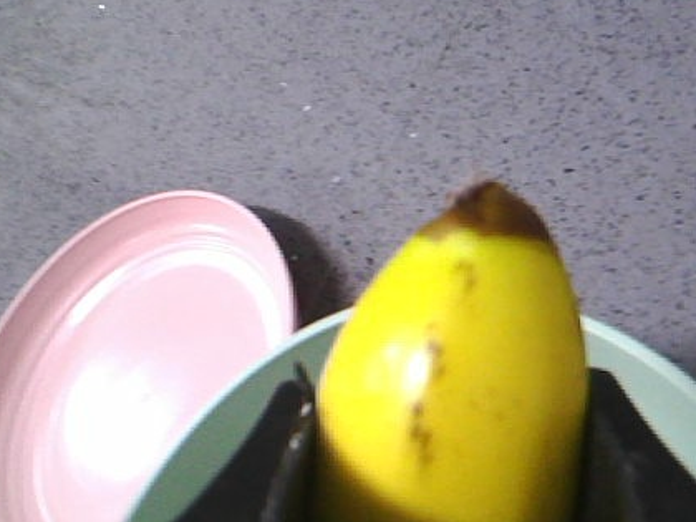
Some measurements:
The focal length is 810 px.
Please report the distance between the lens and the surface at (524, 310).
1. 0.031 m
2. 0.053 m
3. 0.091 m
3
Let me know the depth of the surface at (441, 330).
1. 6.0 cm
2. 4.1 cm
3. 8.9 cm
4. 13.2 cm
3
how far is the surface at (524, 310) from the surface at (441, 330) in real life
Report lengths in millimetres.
10 mm
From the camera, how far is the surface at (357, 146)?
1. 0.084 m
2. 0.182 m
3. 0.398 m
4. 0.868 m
3
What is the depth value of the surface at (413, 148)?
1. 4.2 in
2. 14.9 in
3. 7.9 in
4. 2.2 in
2
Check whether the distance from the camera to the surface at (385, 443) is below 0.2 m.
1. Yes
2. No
1
